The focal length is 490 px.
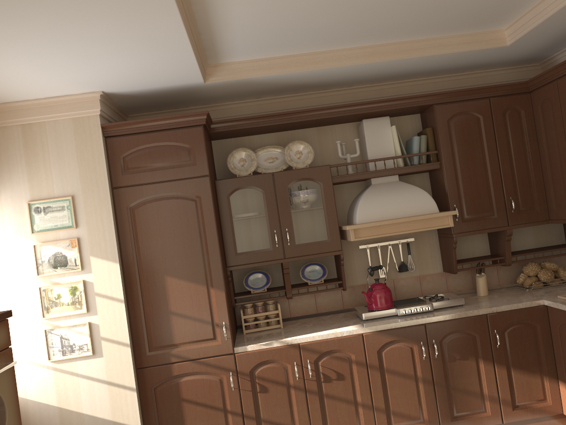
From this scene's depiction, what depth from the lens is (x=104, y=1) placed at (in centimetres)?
188

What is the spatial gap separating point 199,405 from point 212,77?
2.04 metres

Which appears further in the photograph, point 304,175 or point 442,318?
point 304,175

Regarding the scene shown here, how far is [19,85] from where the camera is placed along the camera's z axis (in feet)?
8.73

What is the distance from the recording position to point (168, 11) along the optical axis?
6.69 feet

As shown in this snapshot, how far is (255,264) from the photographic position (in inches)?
132

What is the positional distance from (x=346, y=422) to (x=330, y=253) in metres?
1.08

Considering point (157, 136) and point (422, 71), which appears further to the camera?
point (422, 71)

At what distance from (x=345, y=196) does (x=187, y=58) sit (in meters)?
1.62

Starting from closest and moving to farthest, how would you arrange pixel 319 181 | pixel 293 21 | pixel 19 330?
1. pixel 293 21
2. pixel 19 330
3. pixel 319 181

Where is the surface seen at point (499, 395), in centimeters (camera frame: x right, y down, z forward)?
(138, 116, 312)

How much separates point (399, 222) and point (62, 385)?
2.35 meters

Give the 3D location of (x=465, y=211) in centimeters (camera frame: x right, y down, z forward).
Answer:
(129, -1, 345)

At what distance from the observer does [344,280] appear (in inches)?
136

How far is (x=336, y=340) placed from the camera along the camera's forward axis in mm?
3068

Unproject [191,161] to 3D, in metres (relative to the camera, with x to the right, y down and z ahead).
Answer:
(-0.57, -0.32, 3.06)

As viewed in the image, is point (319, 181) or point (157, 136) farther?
point (319, 181)

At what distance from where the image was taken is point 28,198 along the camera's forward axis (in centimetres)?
295

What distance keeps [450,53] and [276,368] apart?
2.30 metres

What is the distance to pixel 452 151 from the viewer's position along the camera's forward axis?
3.46 metres

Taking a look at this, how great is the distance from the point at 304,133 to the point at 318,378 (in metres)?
1.75

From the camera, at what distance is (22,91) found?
2.76 meters

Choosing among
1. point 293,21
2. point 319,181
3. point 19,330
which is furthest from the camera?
point 319,181
